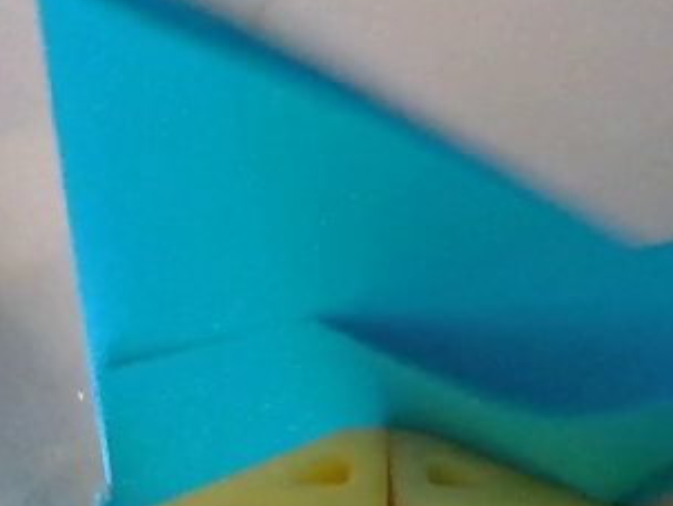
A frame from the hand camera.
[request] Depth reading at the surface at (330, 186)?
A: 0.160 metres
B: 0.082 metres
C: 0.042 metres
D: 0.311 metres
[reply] B
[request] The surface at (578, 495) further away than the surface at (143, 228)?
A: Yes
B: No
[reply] B
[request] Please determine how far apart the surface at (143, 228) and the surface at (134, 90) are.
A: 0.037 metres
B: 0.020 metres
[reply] B
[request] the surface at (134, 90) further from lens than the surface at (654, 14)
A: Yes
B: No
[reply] A
